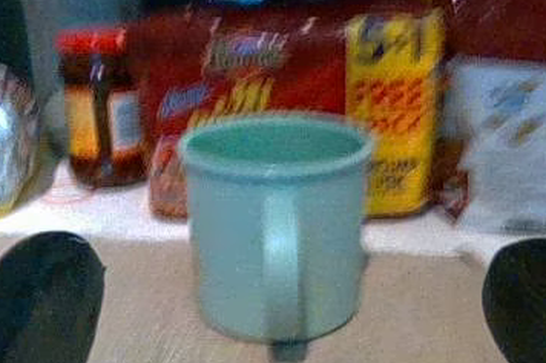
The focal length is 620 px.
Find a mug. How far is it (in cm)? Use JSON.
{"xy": [272, 227], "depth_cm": 23.8}
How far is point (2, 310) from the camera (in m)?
0.072
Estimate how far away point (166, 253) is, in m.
0.347
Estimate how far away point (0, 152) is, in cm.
39.5
